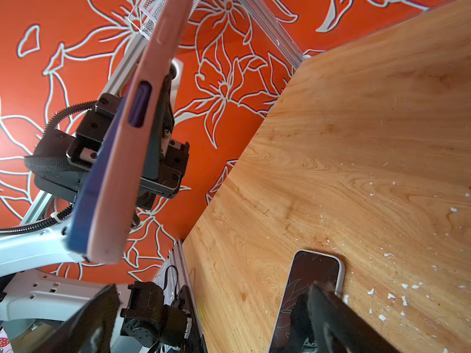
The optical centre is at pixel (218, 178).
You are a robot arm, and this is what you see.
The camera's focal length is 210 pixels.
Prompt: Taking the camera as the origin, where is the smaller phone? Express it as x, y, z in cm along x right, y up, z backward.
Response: (14.1, -11.8, -28.6)

